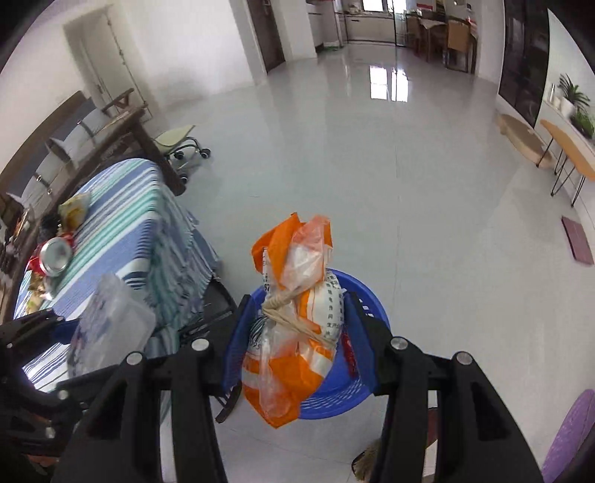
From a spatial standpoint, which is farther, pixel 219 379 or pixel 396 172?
pixel 396 172

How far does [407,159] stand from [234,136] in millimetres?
1019

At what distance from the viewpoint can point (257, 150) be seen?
3.687ft

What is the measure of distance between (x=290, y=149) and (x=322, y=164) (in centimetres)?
21.7

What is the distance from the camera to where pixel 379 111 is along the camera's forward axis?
1.20 m

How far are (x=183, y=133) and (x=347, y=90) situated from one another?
1.28m

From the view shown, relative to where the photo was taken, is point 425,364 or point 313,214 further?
point 313,214

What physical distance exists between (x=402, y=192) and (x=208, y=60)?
2.43 m

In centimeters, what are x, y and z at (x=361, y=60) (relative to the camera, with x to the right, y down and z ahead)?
(82.6, -241.4, 215.0)

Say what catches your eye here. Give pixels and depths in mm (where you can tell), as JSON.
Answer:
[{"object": "striped table", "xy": [123, 223], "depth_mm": 240}, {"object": "rolling chair", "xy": [182, 148]}, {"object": "box", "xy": [112, 327], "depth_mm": 128}, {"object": "blue basket", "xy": [368, 308]}, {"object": "crushed can", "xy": [56, 254]}]

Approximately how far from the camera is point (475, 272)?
0.56 metres

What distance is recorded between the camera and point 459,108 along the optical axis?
46.46 inches

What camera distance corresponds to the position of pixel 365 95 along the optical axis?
137.3 cm

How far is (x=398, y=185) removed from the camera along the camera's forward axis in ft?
2.67

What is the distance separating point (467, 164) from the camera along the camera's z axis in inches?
32.65

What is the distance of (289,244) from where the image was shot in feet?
0.38

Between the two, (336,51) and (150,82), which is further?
(336,51)

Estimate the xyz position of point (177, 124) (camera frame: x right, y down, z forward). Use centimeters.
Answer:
(-115.1, -116.5, 173.4)
